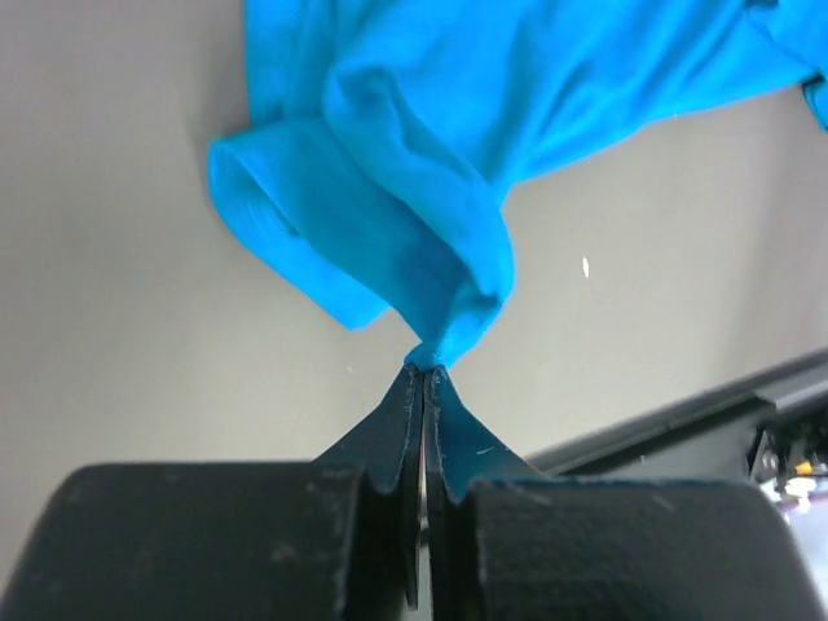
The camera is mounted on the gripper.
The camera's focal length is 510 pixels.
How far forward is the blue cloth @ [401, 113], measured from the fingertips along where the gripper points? 3.1 in forward.
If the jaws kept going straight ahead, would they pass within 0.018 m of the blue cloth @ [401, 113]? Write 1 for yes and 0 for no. 0
